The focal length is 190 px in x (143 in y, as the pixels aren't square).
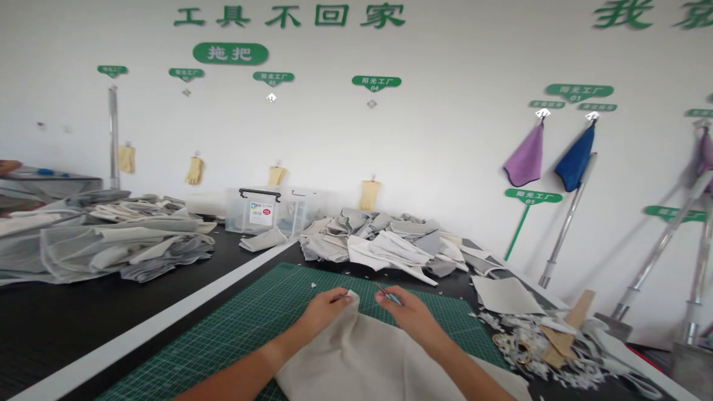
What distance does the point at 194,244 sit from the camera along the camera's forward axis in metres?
0.684

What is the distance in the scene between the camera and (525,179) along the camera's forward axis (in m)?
1.194

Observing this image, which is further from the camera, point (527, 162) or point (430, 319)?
point (527, 162)

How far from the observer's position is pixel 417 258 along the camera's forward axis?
0.761 metres

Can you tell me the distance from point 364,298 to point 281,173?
134.6 cm

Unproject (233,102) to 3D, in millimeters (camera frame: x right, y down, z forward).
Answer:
(-963, -1022, 1462)

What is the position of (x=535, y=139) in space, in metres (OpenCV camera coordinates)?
(1.089, -0.489, 1.137)

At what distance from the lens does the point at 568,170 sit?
1.158 metres

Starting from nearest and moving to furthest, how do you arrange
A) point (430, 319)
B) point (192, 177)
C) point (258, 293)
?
1. point (430, 319)
2. point (258, 293)
3. point (192, 177)

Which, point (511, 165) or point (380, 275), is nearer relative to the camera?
point (380, 275)

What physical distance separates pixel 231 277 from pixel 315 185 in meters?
1.043

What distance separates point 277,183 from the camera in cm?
153.1

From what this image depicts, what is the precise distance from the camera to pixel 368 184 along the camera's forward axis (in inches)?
53.78

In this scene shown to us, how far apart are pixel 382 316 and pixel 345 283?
16.8 centimetres

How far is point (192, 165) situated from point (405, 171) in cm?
200.0

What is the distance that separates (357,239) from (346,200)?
69.0cm

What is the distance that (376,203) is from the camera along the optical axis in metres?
1.371

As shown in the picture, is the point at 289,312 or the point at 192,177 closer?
the point at 289,312

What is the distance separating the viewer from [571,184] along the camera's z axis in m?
1.193

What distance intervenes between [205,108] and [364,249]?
1.975 meters

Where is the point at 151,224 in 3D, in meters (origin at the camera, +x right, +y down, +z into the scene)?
(-0.742, 0.115, 0.677)

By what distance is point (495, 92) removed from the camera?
3.663ft

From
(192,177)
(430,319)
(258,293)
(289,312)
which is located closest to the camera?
(430,319)
